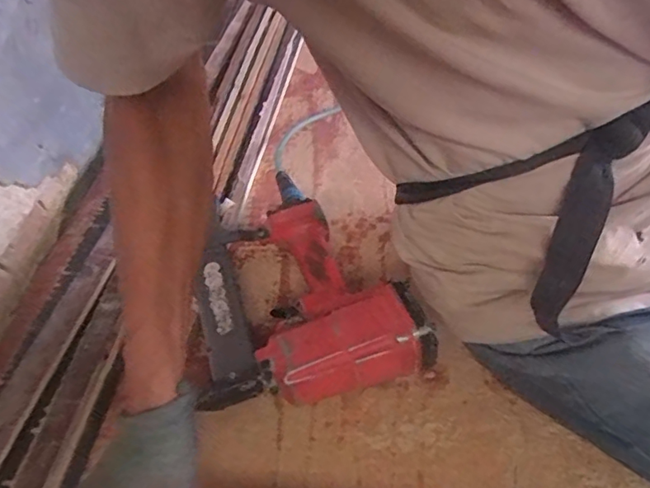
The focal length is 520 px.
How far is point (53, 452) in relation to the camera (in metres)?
0.487

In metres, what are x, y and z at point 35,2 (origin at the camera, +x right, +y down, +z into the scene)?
(-0.421, -0.352, 0.761)

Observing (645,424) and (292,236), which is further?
(292,236)

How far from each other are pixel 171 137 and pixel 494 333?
0.317 m

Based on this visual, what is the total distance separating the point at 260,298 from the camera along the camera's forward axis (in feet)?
2.057

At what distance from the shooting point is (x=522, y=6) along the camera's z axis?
9.82 inches

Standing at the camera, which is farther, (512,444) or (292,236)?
(292,236)

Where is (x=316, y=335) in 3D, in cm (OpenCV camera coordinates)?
(-0.8, 8.8, 50.0)

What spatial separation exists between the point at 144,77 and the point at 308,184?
0.485 m

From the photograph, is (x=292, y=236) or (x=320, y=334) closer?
(x=320, y=334)

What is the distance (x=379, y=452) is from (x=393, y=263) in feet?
0.785

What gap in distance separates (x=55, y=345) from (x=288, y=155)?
43.4 cm

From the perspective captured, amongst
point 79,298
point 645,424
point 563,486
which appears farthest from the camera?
point 79,298

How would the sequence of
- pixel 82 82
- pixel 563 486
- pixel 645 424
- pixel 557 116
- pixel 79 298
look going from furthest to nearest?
pixel 79 298 > pixel 563 486 > pixel 645 424 > pixel 557 116 > pixel 82 82

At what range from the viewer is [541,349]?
1.448 ft

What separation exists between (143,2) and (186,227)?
6.62 inches

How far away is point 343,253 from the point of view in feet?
2.206

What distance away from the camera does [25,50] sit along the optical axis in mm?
744

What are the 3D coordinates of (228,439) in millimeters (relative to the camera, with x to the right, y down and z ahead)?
(-94, 190, 507)

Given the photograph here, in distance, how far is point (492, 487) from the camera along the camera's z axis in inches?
18.01

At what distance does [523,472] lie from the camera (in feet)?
1.521

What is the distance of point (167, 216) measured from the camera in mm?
384

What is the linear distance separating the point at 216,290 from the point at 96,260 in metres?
0.180
